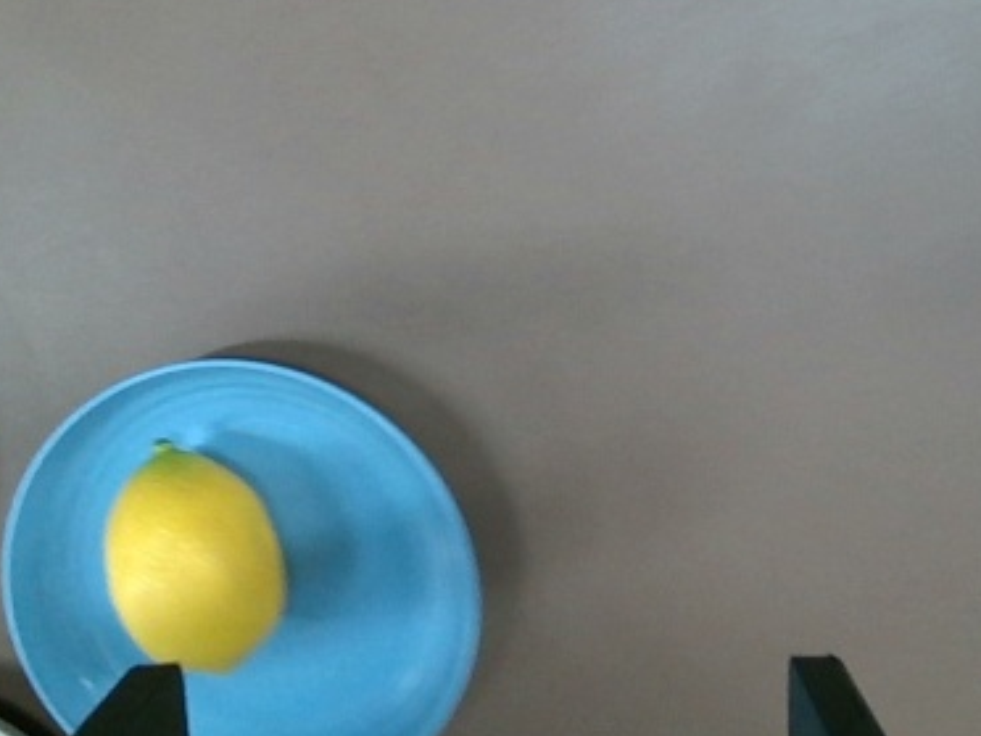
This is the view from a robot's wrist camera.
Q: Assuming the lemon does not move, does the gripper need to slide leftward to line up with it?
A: yes
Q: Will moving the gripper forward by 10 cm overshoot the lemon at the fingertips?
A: no
